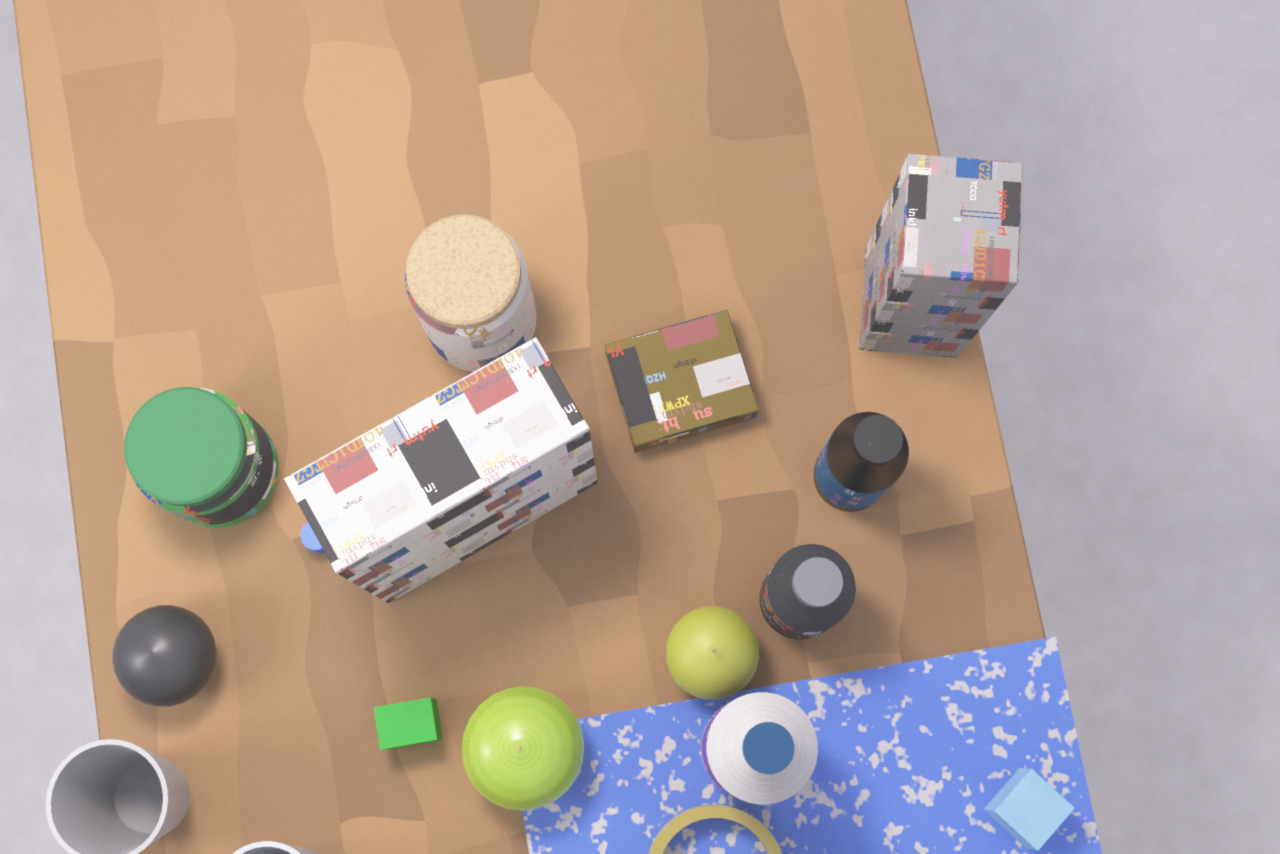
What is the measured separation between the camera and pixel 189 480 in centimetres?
109.1

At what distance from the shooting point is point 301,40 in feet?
4.111

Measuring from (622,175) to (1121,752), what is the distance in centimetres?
109.9

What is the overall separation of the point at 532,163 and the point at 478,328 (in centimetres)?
19.1

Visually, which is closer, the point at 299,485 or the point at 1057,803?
the point at 299,485

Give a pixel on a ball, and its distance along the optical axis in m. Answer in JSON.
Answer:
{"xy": [164, 655], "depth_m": 1.106}

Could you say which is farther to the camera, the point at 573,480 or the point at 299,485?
the point at 573,480

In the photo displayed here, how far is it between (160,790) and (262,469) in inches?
8.90

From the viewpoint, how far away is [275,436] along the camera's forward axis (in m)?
1.199

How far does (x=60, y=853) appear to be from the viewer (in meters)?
1.970

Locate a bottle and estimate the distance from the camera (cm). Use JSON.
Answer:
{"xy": [860, 461], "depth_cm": 106.9}

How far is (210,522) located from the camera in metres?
1.154

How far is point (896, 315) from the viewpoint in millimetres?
1110

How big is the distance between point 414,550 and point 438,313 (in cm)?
15.1

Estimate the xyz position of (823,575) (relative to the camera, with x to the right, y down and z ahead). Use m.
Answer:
(0.113, 0.091, 1.057)

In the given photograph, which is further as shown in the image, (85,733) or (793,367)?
(85,733)

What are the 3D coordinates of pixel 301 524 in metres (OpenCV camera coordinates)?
(-0.234, 0.067, 1.188)

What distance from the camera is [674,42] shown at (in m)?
1.253

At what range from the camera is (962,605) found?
1.178 meters
